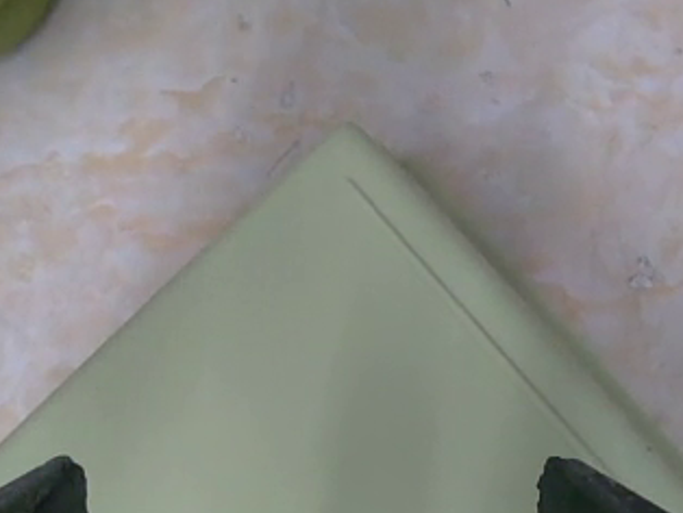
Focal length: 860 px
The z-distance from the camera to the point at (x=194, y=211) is 36 centimetres.
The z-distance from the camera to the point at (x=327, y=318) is 25 centimetres.
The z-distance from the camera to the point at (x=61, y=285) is 37 centimetres.
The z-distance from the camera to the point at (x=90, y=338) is 36 centimetres.
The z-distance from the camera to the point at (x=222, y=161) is 36 centimetres.
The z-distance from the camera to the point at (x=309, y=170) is 26 centimetres.
